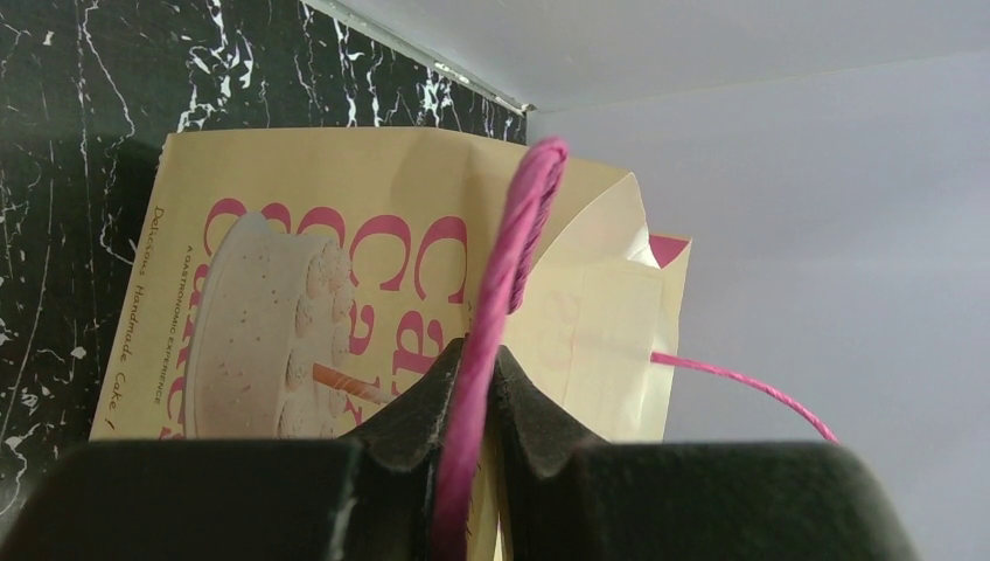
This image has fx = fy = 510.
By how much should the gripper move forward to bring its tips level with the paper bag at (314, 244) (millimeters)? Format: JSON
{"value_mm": 47}
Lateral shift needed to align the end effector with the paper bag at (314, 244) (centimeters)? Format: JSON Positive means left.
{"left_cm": 6.1}
